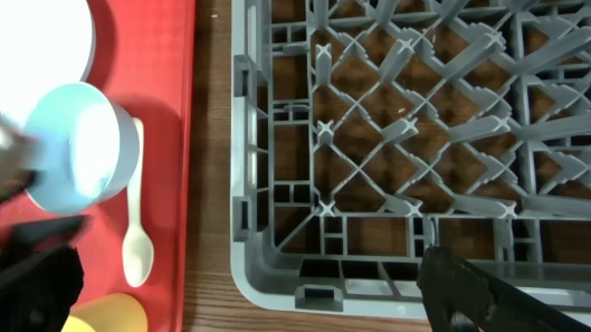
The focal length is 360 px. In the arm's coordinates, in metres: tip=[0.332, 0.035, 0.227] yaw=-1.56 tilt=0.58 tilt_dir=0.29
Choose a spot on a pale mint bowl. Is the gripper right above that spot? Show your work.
Pale mint bowl: pixel (78, 148)
Going straight down, the gripper lands at: (293, 202)
Error right in the picture ≈ -0.220 m
Error up in the picture ≈ 0.050 m
Picture right, in the arm's axes = (cos(yaw), sin(yaw)) = (cos(-1.56), sin(-1.56)) = (0.011, -1.000)
Picture up, in the arm's axes = (-sin(yaw), cos(yaw)) = (1.000, 0.011)
Move = error right × picture right + error up × picture up = -0.220 × (0.011, -1.000) + 0.050 × (1.000, 0.011) = (0.048, 0.221) m
Goal = tip + move = (0.332, 0.035) + (0.048, 0.221) = (0.380, 0.256) m
Length of the move = √(0.048² + 0.221²) = 0.226 m
Lined up (within 0.02 m)? 0.226 ≥ 0.02, so no
